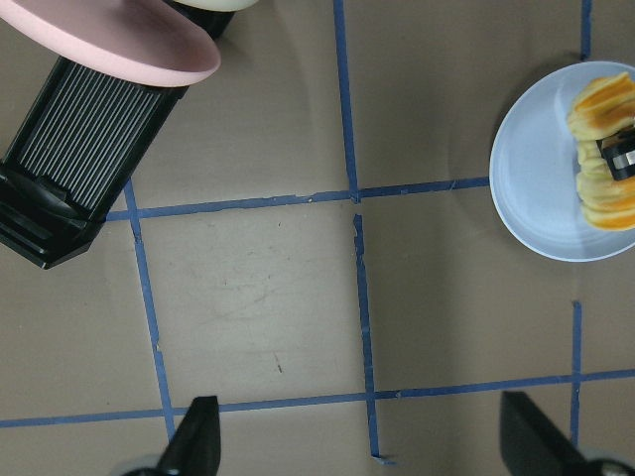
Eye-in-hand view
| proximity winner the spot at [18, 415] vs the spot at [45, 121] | The spot at [45, 121]. |
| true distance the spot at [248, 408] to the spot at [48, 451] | 25.4 centimetres. |
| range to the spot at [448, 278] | 50.9 centimetres. |
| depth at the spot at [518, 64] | 46.2 centimetres. |
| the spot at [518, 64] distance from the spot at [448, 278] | 23.2 centimetres. |
